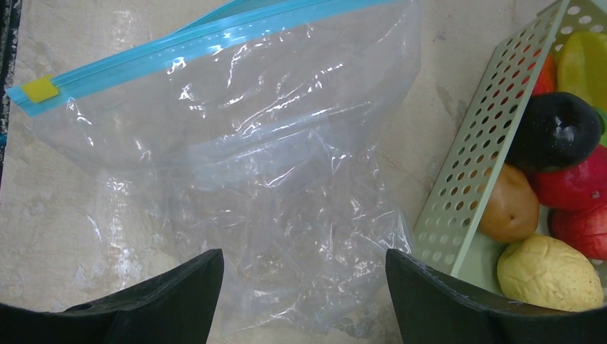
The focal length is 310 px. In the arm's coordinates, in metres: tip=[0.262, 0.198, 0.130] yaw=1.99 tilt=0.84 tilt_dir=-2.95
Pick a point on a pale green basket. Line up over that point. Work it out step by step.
Pale green basket: at (454, 249)
Spot straight below the gripper: (269, 230)
Error right in the image ~ 0.125 m
Error up in the image ~ -0.012 m
Image right, in the arm's axes = (cos(yaw), sin(yaw)) = (cos(1.99), sin(1.99)) = (-0.407, 0.913)
Image up, in the arm's axes = (-sin(yaw), cos(yaw)) = (-0.913, -0.407)
Move = error right * image right + error up * image up = 0.125 * (-0.407, 0.913) + (-0.012) * (-0.913, -0.407) = (-0.040, 0.119) m
Goal = tip + move = (0.262, 0.198) + (-0.040, 0.119) = (0.222, 0.317) m
Length of the move = sqrt((-0.040)**2 + 0.119**2) = 0.126 m
Lined up already (within 0.02 m)? 0.126 >= 0.02, so no
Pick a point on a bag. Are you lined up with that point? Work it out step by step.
Bag: at (220, 121)
Spot straight below the gripper: (269, 230)
Error right in the image ~ -0.040 m
Error up in the image ~ 0.070 m
Image right, in the arm's axes = (cos(yaw), sin(yaw)) = (cos(1.99), sin(1.99)) = (-0.407, 0.913)
Image up, in the arm's axes = (-sin(yaw), cos(yaw)) = (-0.913, -0.407)
Move = error right * image right + error up * image up = -0.040 * (-0.407, 0.913) + 0.070 * (-0.913, -0.407) = (-0.048, -0.065) m
Goal = tip + move = (0.262, 0.198) + (-0.048, -0.065) = (0.214, 0.133) m
Length of the move = sqrt((-0.048)**2 + (-0.065)**2) = 0.081 m
Lined up (within 0.02 m)? 0.081 >= 0.02, so no
